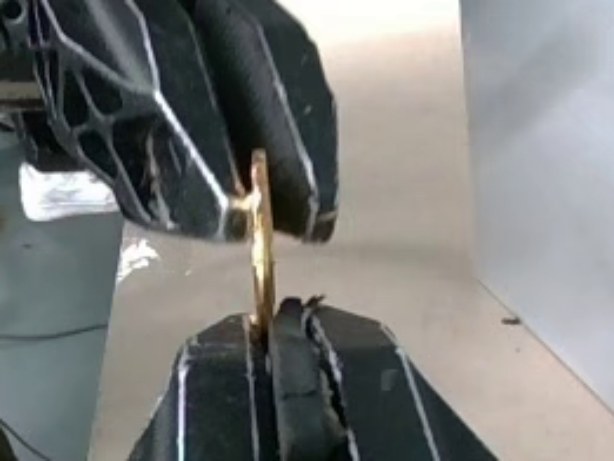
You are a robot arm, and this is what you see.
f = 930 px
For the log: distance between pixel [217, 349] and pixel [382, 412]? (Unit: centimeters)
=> I get 2cm.
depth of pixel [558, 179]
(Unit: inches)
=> Close to 11in.
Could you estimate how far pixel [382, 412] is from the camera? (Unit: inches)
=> It's about 3in away.
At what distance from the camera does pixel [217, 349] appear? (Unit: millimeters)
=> Somewhere near 87mm.
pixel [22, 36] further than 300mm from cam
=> no
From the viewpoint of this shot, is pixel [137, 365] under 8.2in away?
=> no
